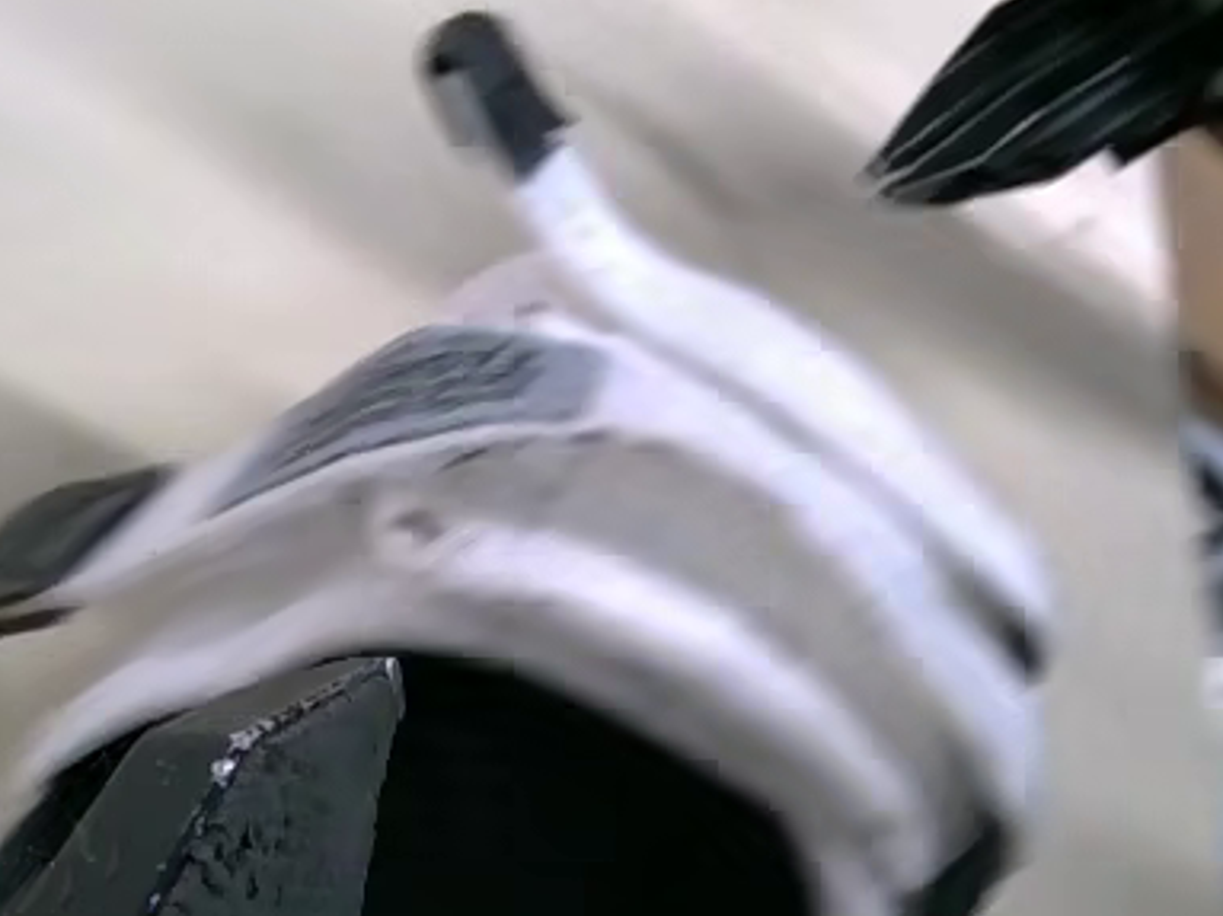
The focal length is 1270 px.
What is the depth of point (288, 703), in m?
0.082
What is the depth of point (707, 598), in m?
0.113
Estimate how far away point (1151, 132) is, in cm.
26.4
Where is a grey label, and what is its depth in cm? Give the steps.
Location: (439, 381)
Edges: (275, 433), (593, 351)
Apparent size = sqrt((593 - 275)^2 + (433 - 351)^2) = 328 px
Actual size: about 3.3 cm
Depth = focal length * actual size / apparent size = 1270 * 3.3 / 328 = 12.8 cm
